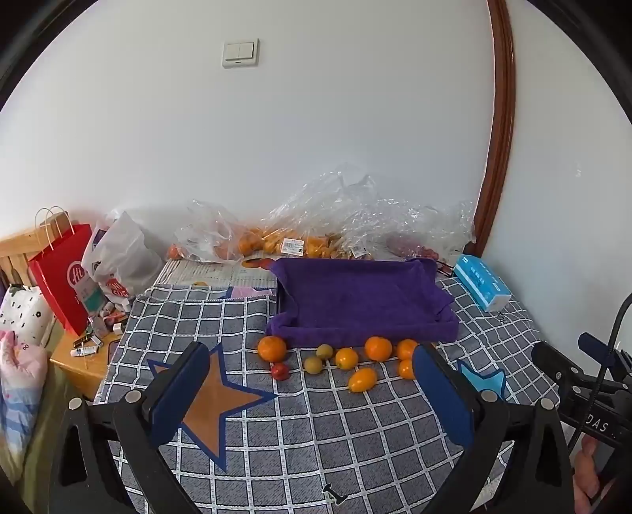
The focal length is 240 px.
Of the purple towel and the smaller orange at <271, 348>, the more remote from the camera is the purple towel.
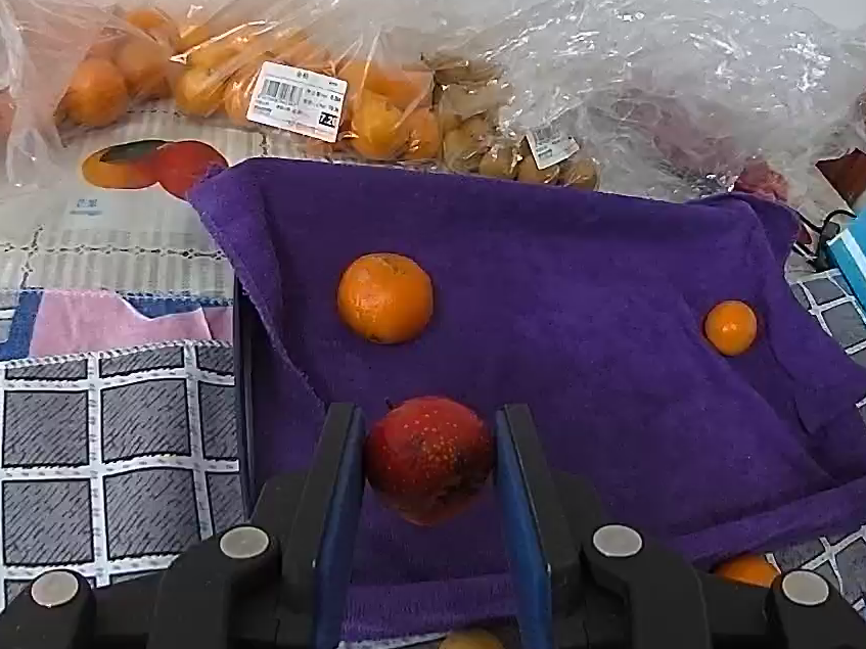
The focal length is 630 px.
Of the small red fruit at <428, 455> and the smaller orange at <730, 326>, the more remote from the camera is the smaller orange.
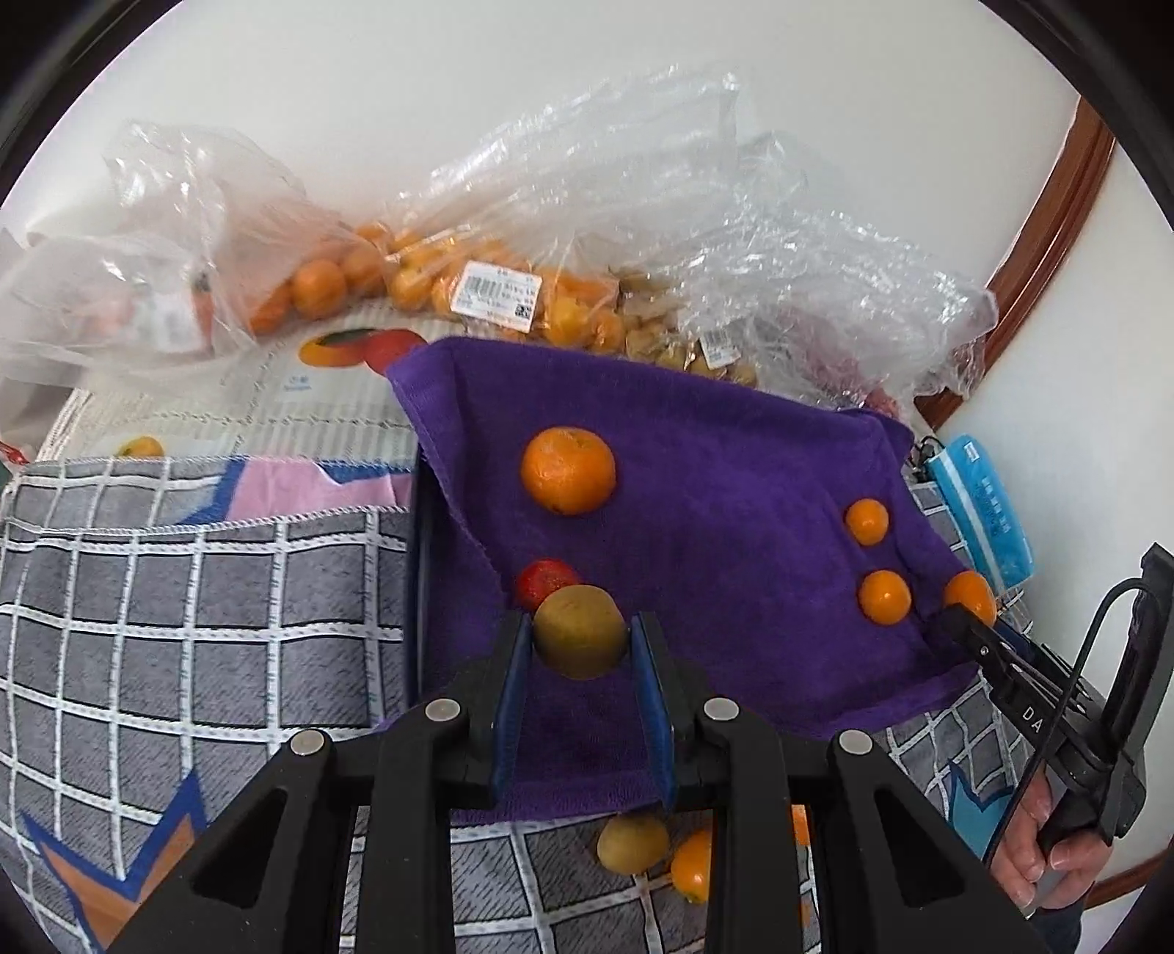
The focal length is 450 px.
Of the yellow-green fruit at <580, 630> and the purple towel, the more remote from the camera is the purple towel.
